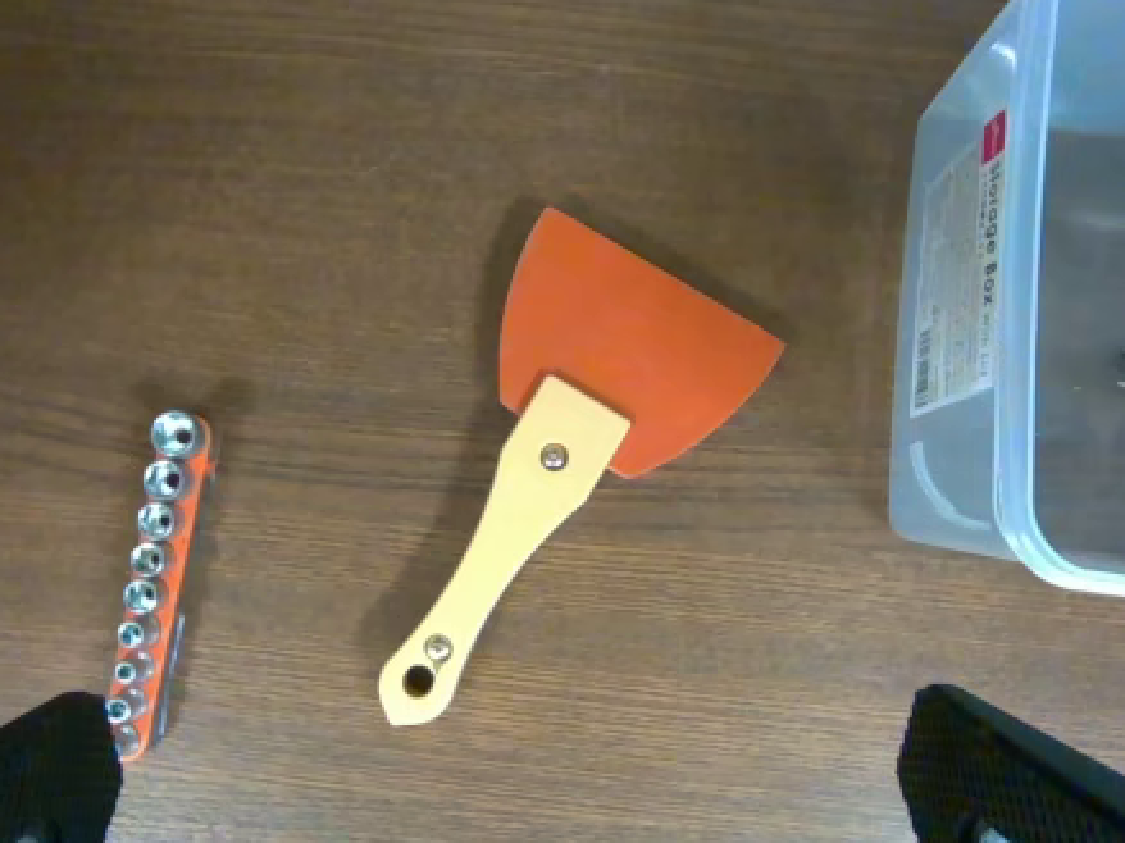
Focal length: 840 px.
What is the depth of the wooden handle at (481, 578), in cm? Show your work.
True span ≈ 12.8 cm
Edge pixels: (394, 724), (589, 399)
Span in the image = sqrt((589 - 394)^2 + (724 - 399)^2) = 379 px
Depth = focal length * true span / span in the image = 840 * 12.8 / 379 = 28.4 cm
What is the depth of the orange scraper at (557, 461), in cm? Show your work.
True span ≈ 17.8 cm
Edge pixels: (407, 723), (666, 274)
Span in the image = sqrt((666 - 407)^2 + (723 - 274)^2) = 518 px
Depth = focal length * true span / span in the image = 840 * 17.8 / 518 = 28.9 cm
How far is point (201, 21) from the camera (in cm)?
32.4
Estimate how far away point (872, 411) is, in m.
0.301
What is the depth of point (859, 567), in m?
0.294
